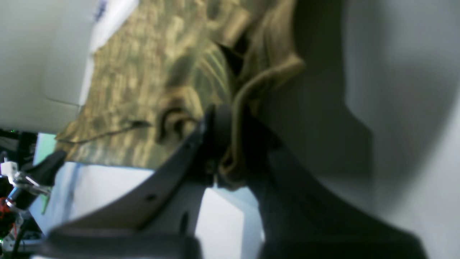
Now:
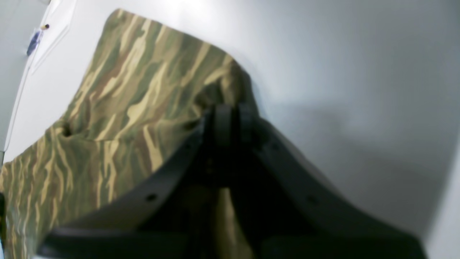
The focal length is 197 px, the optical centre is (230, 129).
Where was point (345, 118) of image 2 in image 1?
[399, 35]
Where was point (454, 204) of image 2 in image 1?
out of view
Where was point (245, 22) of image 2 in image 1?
out of view
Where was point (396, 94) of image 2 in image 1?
[443, 11]
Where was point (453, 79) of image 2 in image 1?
out of view
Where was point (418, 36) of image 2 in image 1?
out of view
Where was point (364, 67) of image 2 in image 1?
out of view
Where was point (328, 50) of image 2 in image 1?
out of view
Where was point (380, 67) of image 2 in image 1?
out of view
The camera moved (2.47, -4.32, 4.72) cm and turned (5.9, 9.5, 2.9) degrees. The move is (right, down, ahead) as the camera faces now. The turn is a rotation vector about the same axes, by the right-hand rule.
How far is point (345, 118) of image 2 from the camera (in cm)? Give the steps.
In image 1: (399, 35)
Lens distortion: small
Corrected for the turn = (399, 35) rotated by (-5.9, -9.5, -2.9) degrees = (340, 61)
Parallax in y = 61 − 118 = -57 px
Pixels from centre = 61 − 129 = -68 px
Depth = (focal length × move down − pixels from centre × move ahead) / parallax = (197 × (-4.32) − (-68) × 4.72) / (-57) = (-851.04 − (-320.96)) / (-57) = -530.08 / (-57) = 9.3 cm
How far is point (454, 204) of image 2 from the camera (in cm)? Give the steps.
In image 1: out of view, so can't triangulate
Estimated depth ≈ 6.6 cm
